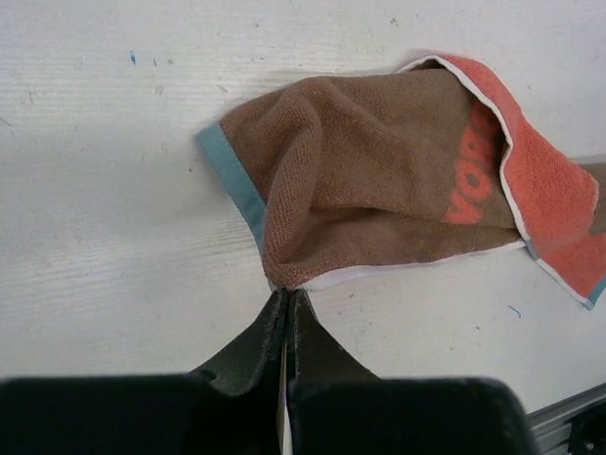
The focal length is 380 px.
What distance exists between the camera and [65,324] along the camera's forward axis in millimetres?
220

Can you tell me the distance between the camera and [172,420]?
31mm

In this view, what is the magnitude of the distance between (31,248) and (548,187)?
0.35 metres

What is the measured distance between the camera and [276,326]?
103 millimetres

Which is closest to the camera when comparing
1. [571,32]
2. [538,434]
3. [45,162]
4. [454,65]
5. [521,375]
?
[45,162]

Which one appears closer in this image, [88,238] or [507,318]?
[88,238]

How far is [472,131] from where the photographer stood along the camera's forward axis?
273mm

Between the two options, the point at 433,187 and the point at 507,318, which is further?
the point at 507,318

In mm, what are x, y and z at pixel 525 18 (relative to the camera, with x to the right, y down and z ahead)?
(165, -155, 276)

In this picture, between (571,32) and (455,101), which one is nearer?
(455,101)

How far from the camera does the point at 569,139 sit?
32.1cm

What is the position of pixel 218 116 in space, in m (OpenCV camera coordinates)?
(-0.049, -0.064, 0.221)

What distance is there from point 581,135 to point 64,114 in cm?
38.9

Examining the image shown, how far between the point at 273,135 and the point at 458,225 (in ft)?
0.53

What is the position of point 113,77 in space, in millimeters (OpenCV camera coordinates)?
(-98, -77, 199)

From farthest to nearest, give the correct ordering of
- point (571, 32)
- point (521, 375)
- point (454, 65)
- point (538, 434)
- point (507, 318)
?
point (538, 434)
point (521, 375)
point (507, 318)
point (571, 32)
point (454, 65)

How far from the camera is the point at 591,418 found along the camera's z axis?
43.2cm

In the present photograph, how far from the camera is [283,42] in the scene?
0.731 feet

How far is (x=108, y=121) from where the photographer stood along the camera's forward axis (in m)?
0.20

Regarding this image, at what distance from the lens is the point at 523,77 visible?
11.35 inches

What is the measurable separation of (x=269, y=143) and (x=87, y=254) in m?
0.12

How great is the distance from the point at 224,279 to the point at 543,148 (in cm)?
25.3

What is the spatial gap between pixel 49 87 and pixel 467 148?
0.853 feet
